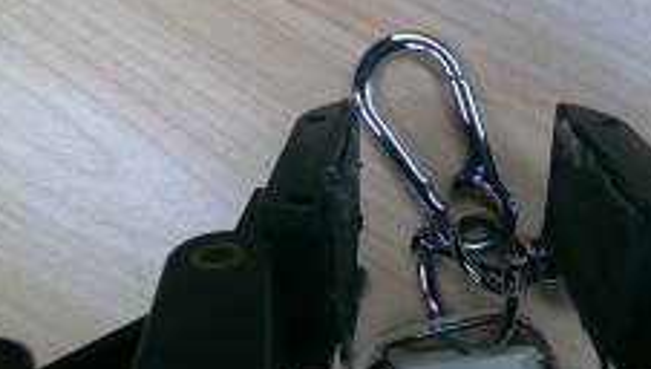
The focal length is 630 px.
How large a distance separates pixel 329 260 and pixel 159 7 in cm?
7.7

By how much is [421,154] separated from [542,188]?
25 mm

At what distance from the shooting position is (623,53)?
11.7 centimetres

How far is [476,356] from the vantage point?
123 mm

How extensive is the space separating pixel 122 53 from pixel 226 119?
2.5 cm

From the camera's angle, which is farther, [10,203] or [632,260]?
[10,203]

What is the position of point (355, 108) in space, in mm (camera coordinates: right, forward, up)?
(6, 121, 15)

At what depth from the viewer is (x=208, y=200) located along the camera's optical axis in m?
0.132

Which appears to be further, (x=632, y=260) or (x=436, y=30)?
(x=436, y=30)

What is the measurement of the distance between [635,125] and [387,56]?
52 mm

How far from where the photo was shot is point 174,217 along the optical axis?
0.133 m

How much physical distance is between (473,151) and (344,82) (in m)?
0.029

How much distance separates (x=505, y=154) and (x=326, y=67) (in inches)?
1.57

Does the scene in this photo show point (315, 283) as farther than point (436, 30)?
No

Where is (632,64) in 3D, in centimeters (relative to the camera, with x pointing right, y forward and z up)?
(6.1, 11.7, 2.4)

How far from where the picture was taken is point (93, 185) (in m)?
0.135

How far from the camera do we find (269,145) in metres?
0.129

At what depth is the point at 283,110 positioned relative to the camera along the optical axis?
0.128 metres

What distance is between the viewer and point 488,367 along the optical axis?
0.121 meters

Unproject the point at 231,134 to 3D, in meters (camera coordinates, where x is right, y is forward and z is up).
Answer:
(-0.019, 0.130, 0.010)

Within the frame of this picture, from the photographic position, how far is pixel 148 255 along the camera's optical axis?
0.442 feet
